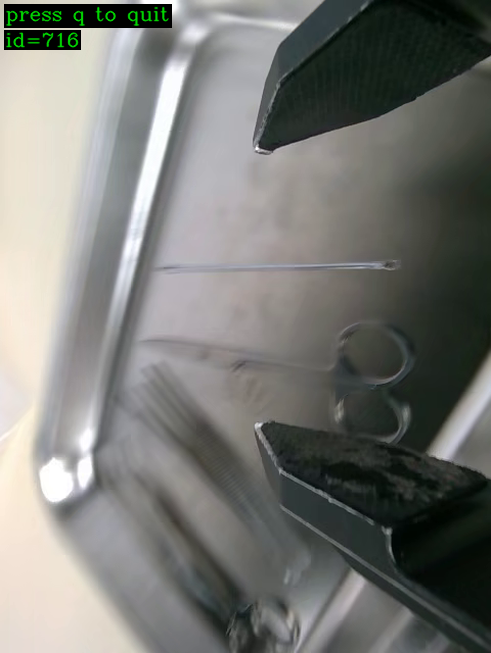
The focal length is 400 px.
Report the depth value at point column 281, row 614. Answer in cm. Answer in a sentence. That's 18.4 cm.
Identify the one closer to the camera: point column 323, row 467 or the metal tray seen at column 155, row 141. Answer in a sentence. Point column 323, row 467 is nearer the lens.
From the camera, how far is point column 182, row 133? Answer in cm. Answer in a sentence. That's 18.4 cm.
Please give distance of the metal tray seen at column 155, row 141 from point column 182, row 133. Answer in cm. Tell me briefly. Estimated: 1.5 cm.
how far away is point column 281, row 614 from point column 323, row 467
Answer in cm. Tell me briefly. About 15.8 cm apart.
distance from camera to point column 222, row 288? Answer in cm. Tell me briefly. Close to 18.3 cm.
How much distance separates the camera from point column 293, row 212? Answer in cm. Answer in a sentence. It's about 15.5 cm away.
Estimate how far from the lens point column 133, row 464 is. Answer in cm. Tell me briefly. Close to 23.5 cm.
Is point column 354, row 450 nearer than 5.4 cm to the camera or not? No
